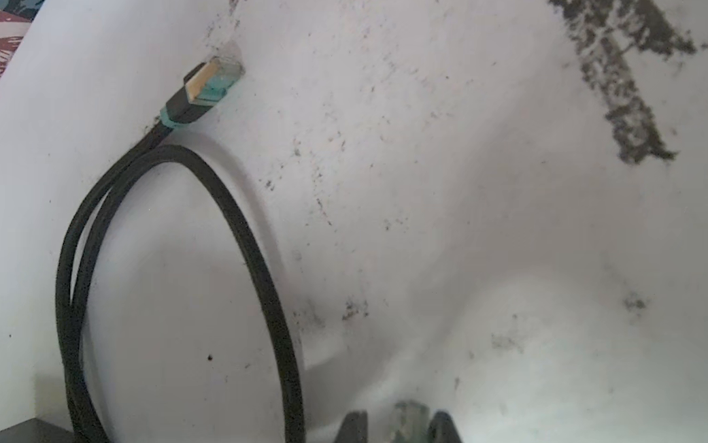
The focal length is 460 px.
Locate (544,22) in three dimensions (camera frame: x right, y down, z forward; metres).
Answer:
(0.050, -0.049, 0.112)

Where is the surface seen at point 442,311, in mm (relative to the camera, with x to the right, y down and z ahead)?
(27, 24, 136)

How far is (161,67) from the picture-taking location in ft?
0.72

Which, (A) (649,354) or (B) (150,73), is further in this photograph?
(B) (150,73)

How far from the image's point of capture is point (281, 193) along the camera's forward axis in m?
0.17

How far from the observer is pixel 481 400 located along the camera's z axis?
0.13m

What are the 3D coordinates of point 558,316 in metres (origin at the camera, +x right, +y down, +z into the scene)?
(0.053, 0.023, 0.115)

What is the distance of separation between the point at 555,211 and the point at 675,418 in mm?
50

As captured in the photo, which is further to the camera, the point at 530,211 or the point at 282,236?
the point at 282,236

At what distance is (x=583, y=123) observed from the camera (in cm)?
10.8

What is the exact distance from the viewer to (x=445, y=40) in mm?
130

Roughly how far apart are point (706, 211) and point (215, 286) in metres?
0.17

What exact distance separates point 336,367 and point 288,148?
0.244 feet

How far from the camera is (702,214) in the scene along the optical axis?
9.4 cm

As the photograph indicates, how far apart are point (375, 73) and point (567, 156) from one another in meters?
0.07

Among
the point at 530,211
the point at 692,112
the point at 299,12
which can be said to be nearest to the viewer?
the point at 692,112

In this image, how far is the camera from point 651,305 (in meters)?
0.10

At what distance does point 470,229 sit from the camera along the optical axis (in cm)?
12.9

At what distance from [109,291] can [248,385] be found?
0.11 meters

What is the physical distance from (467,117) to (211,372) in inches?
5.78

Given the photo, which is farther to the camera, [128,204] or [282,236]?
[128,204]

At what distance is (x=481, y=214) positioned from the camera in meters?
0.13

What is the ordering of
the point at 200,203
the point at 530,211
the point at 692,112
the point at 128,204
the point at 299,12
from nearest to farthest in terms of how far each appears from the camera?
1. the point at 692,112
2. the point at 530,211
3. the point at 299,12
4. the point at 200,203
5. the point at 128,204
